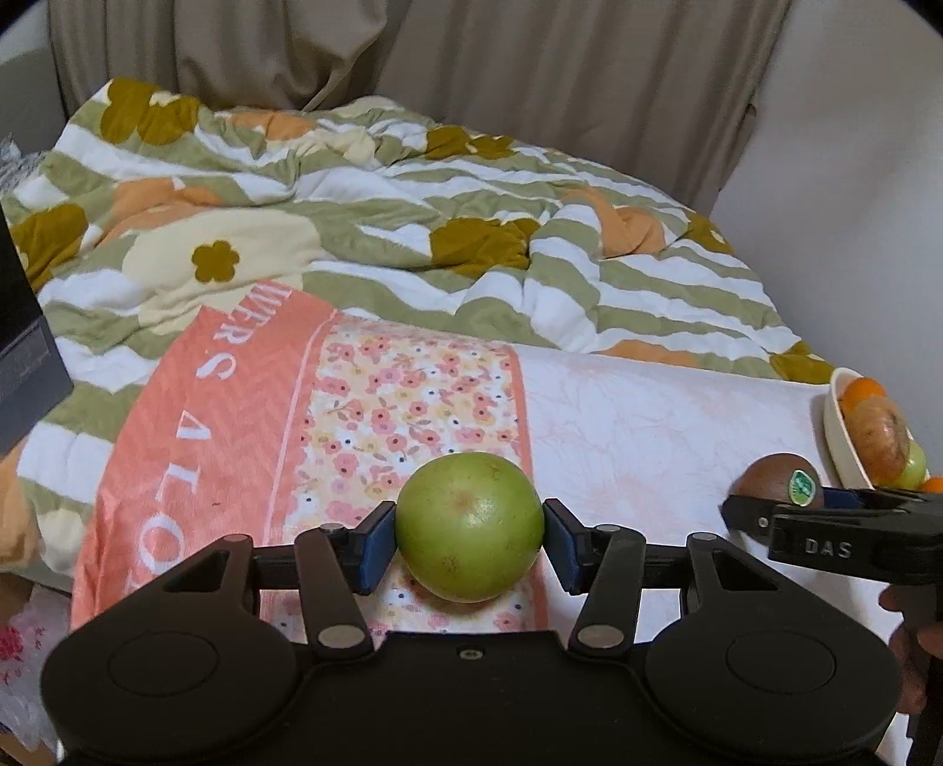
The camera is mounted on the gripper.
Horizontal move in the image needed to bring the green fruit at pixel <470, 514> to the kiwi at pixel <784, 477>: right.
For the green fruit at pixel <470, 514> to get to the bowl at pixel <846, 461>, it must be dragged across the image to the right.
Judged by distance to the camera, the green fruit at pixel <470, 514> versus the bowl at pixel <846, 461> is closer.
